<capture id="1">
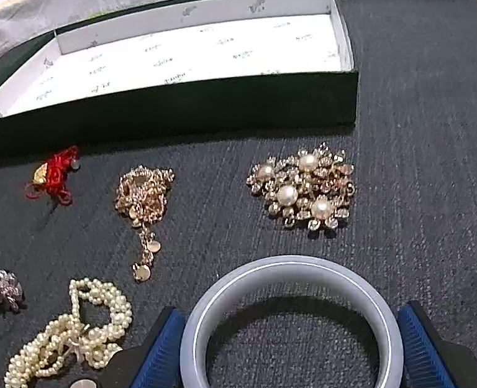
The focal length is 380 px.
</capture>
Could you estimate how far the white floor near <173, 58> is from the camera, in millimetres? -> Estimated at 322 millimeters.
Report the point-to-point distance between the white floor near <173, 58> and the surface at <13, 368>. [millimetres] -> Roughly 276 millimeters.
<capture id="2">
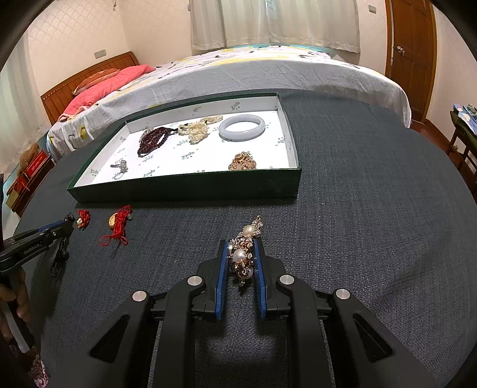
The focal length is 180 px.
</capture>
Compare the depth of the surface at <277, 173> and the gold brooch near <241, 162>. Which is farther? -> Farther: the gold brooch near <241, 162>
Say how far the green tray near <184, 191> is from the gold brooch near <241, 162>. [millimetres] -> I get 67 millimeters.
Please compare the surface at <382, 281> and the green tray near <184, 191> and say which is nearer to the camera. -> The surface at <382, 281>, I think.
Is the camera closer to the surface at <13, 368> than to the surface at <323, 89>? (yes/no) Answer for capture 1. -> Yes
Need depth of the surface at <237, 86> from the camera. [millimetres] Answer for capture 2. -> Maybe 443 millimeters.
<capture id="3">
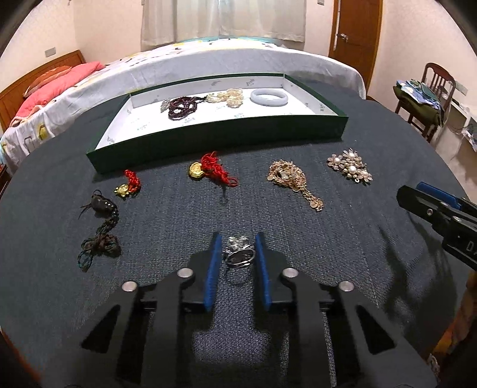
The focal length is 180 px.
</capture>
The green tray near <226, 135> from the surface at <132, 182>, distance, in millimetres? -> approx 106 millimeters
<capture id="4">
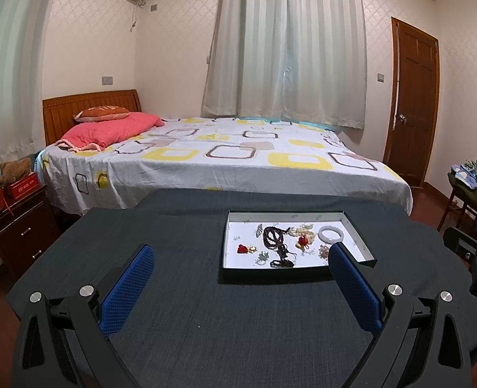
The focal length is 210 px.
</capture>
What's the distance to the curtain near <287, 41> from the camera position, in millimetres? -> Roughly 1616 millimeters from the viewpoint.
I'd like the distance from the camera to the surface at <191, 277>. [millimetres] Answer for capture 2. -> The depth is 79 millimeters.
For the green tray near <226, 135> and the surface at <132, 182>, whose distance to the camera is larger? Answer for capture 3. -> The green tray near <226, 135>, I'd say.
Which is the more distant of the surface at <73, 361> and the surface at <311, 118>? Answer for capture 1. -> Probably the surface at <311, 118>.
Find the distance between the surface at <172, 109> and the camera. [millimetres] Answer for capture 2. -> Depth: 305 millimeters.
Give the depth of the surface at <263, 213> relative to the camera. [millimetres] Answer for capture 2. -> It's 160 millimeters away.
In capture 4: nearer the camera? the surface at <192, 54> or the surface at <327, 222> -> It looks like the surface at <327, 222> is nearer.
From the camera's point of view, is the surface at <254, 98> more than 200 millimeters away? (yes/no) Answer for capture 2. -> Yes
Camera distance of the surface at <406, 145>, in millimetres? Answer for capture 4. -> I'd estimate 1870 millimeters.
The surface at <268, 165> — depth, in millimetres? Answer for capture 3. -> The surface at <268, 165> sits about 182 millimeters away.
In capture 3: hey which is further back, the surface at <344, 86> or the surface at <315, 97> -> The surface at <344, 86> sits farther back.
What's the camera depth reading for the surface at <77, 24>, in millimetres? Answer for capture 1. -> Maybe 393 millimeters.
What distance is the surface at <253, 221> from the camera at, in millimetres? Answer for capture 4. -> It's about 560 millimeters away.
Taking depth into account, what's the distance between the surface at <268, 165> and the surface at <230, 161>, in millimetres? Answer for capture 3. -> About 38 millimeters.
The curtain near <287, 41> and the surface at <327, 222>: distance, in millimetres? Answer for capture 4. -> Close to 1866 millimeters.
